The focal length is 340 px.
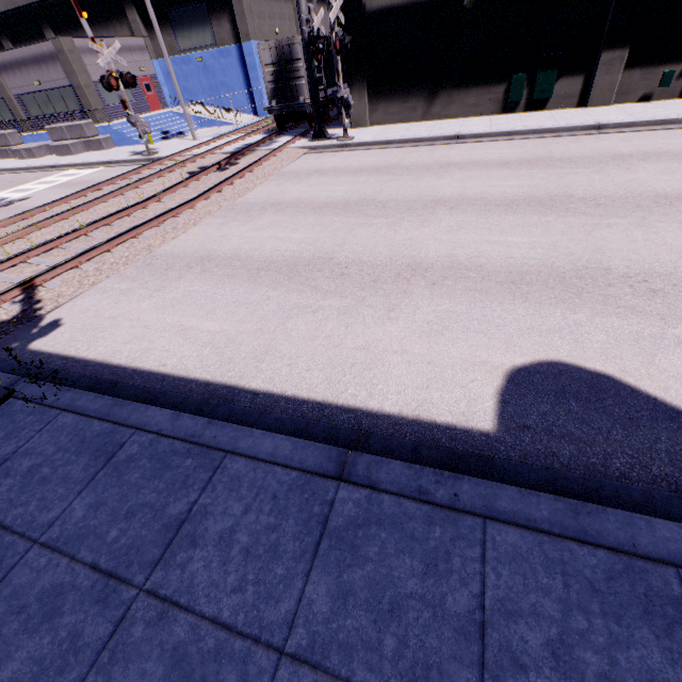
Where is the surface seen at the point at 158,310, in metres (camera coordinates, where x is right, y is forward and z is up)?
(-3.51, 6.56, 0.58)

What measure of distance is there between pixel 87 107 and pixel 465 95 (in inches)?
1075

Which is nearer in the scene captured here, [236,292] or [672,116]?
[236,292]

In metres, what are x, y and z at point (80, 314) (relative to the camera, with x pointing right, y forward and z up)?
(-5.20, 6.80, 0.52)

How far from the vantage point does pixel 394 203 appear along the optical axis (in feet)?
31.4

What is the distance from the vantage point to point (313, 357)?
16.3ft

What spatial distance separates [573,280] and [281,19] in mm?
38776

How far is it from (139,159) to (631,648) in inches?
1006

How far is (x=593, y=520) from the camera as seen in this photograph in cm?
266

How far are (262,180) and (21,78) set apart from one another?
28601mm

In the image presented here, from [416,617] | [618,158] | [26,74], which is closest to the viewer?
[416,617]

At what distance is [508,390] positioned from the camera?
4.08 metres

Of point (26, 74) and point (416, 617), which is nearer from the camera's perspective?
point (416, 617)

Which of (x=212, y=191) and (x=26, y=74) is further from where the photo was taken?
(x=26, y=74)

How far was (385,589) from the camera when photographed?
250 centimetres

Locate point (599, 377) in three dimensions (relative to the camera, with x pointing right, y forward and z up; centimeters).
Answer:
(308, 406, -44)

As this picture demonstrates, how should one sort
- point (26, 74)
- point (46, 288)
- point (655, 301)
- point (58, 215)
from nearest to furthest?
point (655, 301) → point (46, 288) → point (58, 215) → point (26, 74)

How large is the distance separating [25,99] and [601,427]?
42.0 m

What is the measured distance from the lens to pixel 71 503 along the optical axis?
3340 mm

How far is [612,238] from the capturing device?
6.58 meters

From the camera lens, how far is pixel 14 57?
992 inches

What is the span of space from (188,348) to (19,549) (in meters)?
3.02

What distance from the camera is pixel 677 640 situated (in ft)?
6.94
